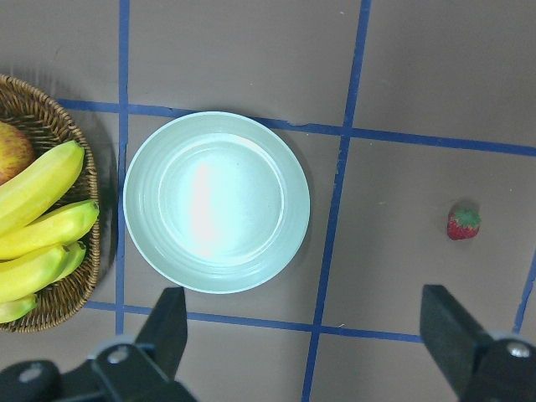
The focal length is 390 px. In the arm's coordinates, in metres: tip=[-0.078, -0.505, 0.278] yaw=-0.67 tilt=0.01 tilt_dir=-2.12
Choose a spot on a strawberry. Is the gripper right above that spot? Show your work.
Strawberry: at (464, 221)
Going straight down, the gripper lands at: (290, 183)
Gap right in the image: about 0.182 m
Gap up in the image: about -0.041 m
Image right, in the arm's axes = (cos(yaw), sin(yaw)) = (cos(-0.67), sin(-0.67)) = (0.784, -0.621)
Image up, in the arm's axes = (-sin(yaw), cos(yaw)) = (0.621, 0.784)
Move = gap right * image right + gap up * image up = 0.182 * (0.784, -0.621) + (-0.041) * (0.621, 0.784) = (0.117, -0.145) m
Target = tip + move = (-0.078, -0.505) + (0.117, -0.145) = (0.039, -0.650) m
Distance to move = sqrt(0.117^2 + (-0.145)^2) = 0.186 m
Lined up (within 0.02 m)? 0.186 >= 0.02, so no
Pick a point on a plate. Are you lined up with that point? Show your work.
Plate: at (216, 201)
Going straight down, the gripper lands at: (290, 183)
Gap right in the image: about -0.081 m
Gap up in the image: about -0.021 m
Image right, in the arm's axes = (cos(yaw), sin(yaw)) = (cos(-0.67), sin(-0.67)) = (0.784, -0.621)
Image up, in the arm's axes = (-sin(yaw), cos(yaw)) = (0.621, 0.784)
Move = gap right * image right + gap up * image up = -0.081 * (0.784, -0.621) + (-0.021) * (0.621, 0.784) = (-0.077, 0.034) m
Target = tip + move = (-0.078, -0.505) + (-0.077, 0.034) = (-0.155, -0.471) m
Distance to move = sqrt((-0.077)^2 + 0.034^2) = 0.084 m
Lined up (within 0.02 m)? 0.084 >= 0.02, so no
